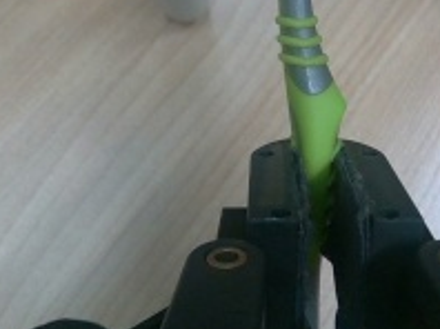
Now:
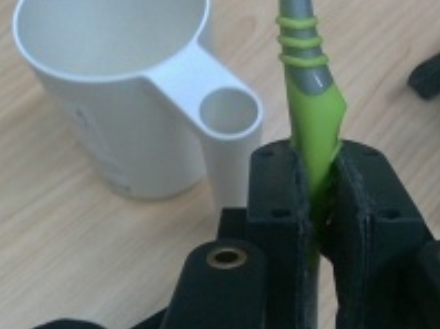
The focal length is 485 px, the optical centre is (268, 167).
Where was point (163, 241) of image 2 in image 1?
[93, 32]
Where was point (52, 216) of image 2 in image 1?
out of view
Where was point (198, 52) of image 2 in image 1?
out of view
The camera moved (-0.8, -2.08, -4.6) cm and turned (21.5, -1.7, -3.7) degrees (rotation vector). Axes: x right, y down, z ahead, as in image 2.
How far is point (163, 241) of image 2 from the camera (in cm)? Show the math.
Same point in image 1: (93, 32)
Lens distortion: small
With the camera's turn undone = (93, 32) rotated by (-21.5, 1.7, 3.7) degrees = (118, 208)
Parallax in x = 118 - 163 = -45 px
Pixels from centre = 118 - 268 = -150 px
Depth = (focal length * move right - pixels from centre * move ahead) / parallax = (485 * (-0.8) - (-150) * (-4.6)) / (-45) = (-388 - 690) / (-45) = -1078 / (-45) = 24.0 cm
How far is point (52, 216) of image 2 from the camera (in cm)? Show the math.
Same point in image 1: out of view, so can't triangulate
Estimated depth ~ 24.5 cm
